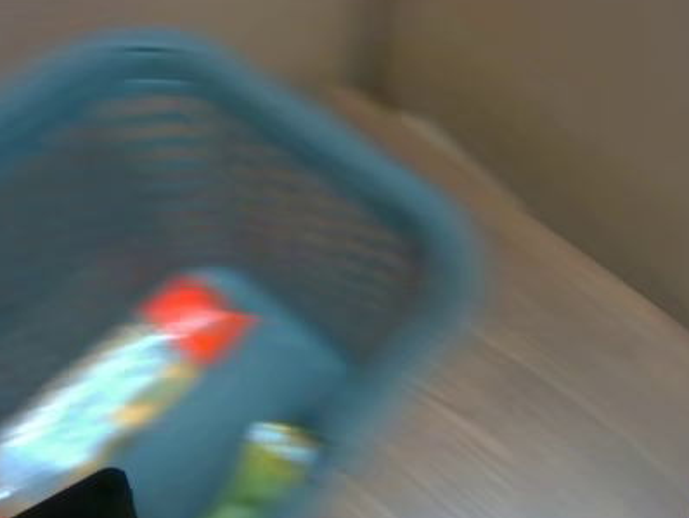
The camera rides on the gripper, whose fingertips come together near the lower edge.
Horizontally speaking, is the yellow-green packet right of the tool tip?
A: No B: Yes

A

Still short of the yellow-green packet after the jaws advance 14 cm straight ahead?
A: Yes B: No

A

